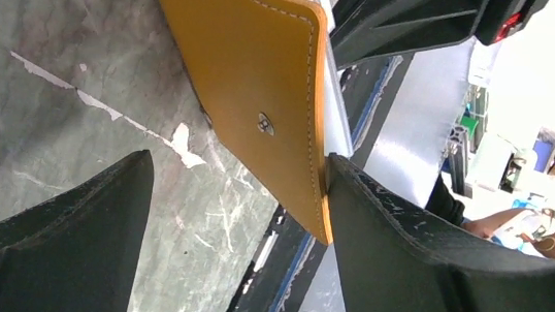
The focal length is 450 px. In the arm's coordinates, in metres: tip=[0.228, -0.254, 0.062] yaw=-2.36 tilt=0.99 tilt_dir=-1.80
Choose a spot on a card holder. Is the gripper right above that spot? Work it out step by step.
Card holder: at (250, 30)
Going straight down, the gripper lands at: (132, 117)
Offset right in the picture: about 0.002 m
Offset up in the picture: about 0.045 m
Picture right, in the arm's axes = (cos(yaw), sin(yaw)) = (cos(-2.36), sin(-2.36)) = (-0.710, -0.704)
Picture up, in the arm's axes = (-sin(yaw), cos(yaw)) = (0.704, -0.710)
Move = offset right * picture right + offset up * picture up = 0.002 * (-0.710, -0.704) + 0.045 * (0.704, -0.710) = (0.030, -0.033) m
Goal = tip + move = (0.228, -0.254) + (0.030, -0.033) = (0.258, -0.287) m
Distance to move = sqrt(0.030^2 + (-0.033)^2) = 0.045 m
Lined up (within 0.02 m)? 0.045 >= 0.02, so no
